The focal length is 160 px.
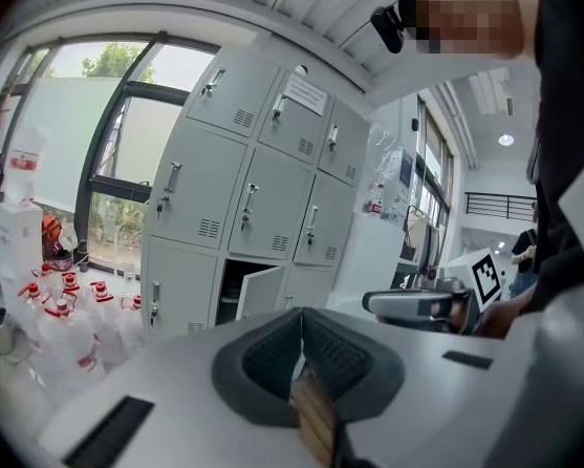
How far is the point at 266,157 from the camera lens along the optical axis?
59.0 centimetres

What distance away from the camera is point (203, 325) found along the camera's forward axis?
1.946 feet

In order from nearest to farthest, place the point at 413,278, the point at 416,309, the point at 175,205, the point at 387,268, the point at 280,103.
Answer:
the point at 416,309 → the point at 175,205 → the point at 280,103 → the point at 387,268 → the point at 413,278

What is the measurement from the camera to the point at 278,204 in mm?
642

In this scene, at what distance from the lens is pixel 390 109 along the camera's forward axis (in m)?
1.45

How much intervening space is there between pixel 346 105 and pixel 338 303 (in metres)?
1.11

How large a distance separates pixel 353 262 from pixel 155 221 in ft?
3.02

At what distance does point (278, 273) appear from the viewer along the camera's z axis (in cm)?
67.6

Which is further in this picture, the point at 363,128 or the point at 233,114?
the point at 363,128

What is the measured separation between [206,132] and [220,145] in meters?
0.07

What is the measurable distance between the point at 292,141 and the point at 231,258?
0.55m

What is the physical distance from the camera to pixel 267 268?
2.291 ft

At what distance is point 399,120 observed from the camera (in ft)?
5.08

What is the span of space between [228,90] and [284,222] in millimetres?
599

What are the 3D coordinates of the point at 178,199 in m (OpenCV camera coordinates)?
(-0.400, -0.117, 0.487)

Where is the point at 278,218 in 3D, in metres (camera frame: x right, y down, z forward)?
(-0.057, -0.063, 0.653)

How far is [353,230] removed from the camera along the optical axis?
850mm

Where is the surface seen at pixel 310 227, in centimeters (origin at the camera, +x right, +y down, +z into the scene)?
(8.6, -3.1, 71.7)

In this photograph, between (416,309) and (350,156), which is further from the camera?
(350,156)

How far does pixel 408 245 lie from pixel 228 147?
2.25 meters

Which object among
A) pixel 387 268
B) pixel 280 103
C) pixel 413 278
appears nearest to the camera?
pixel 280 103

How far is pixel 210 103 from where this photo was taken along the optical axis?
0.46 m

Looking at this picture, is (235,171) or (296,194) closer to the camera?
(235,171)
